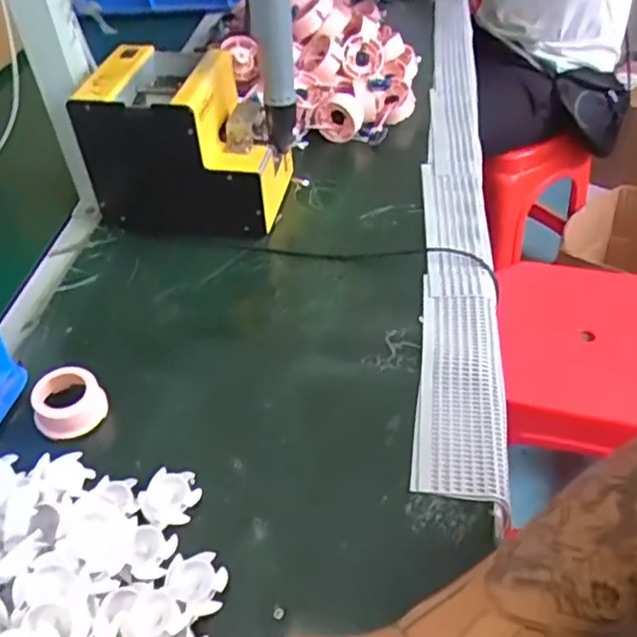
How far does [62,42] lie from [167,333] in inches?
12.08

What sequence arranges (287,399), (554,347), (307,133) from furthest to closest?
1. (554,347)
2. (307,133)
3. (287,399)

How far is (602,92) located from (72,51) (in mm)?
937

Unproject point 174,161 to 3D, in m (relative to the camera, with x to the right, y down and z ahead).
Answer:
(-0.140, -0.153, 0.636)

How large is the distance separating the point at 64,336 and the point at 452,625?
16.80 inches

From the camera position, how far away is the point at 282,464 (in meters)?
0.477

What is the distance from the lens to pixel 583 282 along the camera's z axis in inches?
39.61

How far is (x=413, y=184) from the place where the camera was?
803 millimetres

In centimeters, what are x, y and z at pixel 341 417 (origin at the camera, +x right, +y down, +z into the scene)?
(1.7, 7.5, 49.8)

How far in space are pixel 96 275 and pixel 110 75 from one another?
197mm

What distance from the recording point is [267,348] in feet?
1.933

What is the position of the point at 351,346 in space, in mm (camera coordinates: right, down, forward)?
(29, 24, 570)

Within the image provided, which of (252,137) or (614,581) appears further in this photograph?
(252,137)

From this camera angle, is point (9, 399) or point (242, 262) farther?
point (242, 262)

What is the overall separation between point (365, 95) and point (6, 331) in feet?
1.595

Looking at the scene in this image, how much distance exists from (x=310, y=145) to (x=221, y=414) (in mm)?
414

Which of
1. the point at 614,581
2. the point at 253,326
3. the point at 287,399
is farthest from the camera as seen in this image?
the point at 253,326

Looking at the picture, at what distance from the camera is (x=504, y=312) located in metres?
1.072

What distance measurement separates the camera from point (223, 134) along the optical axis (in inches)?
26.08

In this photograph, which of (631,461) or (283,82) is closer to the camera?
(631,461)

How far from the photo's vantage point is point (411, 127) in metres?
0.810

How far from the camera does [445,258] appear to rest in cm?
60.8

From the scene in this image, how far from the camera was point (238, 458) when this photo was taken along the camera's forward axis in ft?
1.586
